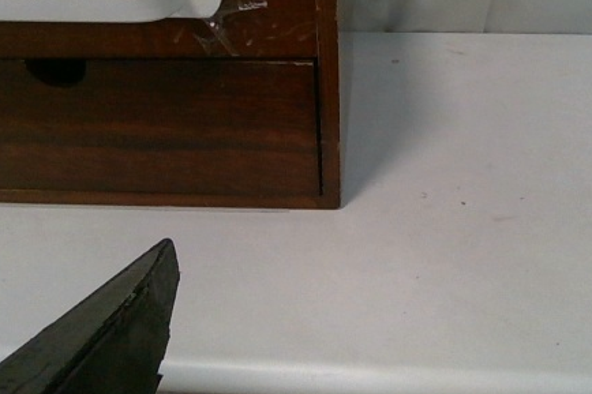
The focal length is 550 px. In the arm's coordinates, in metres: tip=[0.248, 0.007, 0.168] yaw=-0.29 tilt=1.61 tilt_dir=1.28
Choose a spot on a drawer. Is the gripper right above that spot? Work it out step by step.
Drawer: at (272, 4)
Spot straight below the gripper: below the image
Error right in the image ≈ -0.051 m
Error up in the image ≈ 0.228 m
Image right, in the arm's axes = (cos(yaw), sin(yaw)) = (cos(-0.29), sin(-0.29)) = (0.958, -0.286)
Image up, in the arm's axes = (-sin(yaw), cos(yaw)) = (0.286, 0.958)
Move = error right * image right + error up * image up = -0.051 * (0.958, -0.286) + 0.228 * (0.286, 0.958) = (0.016, 0.233) m
Target = tip + move = (0.248, 0.007) + (0.016, 0.233) = (0.264, 0.240) m
Length of the move = sqrt(0.016^2 + 0.233^2) = 0.234 m
Lined up (within 0.02 m)? 0.234 >= 0.02, so no
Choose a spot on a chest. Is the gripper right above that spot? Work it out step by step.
Chest: at (182, 119)
Spot straight below the gripper: below the image
Error right in the image ≈ -0.118 m
Error up in the image ≈ 0.235 m
Image right, in the arm's axes = (cos(yaw), sin(yaw)) = (cos(-0.29), sin(-0.29)) = (0.958, -0.286)
Image up, in the arm's axes = (-sin(yaw), cos(yaw)) = (0.286, 0.958)
Move = error right * image right + error up * image up = -0.118 * (0.958, -0.286) + 0.235 * (0.286, 0.958) = (-0.046, 0.259) m
Target = tip + move = (0.248, 0.007) + (-0.046, 0.259) = (0.202, 0.266) m
Length of the move = sqrt((-0.046)^2 + 0.259^2) = 0.263 m
Lined up (within 0.02 m)? 0.263 >= 0.02, so no
